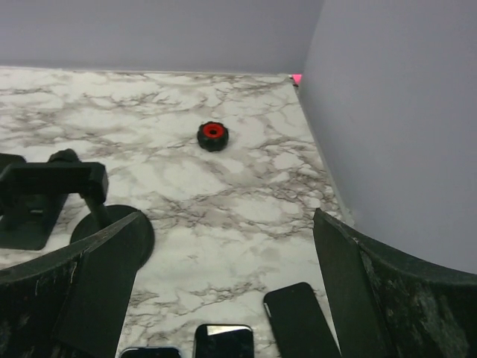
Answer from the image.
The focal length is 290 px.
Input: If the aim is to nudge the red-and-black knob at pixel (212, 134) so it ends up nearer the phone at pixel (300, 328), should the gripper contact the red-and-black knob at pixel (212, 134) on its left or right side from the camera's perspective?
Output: left
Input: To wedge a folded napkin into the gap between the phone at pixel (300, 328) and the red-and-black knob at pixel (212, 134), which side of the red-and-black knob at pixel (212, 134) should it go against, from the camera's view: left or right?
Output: right
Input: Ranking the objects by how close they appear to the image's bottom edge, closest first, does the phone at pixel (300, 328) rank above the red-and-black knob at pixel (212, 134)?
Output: yes
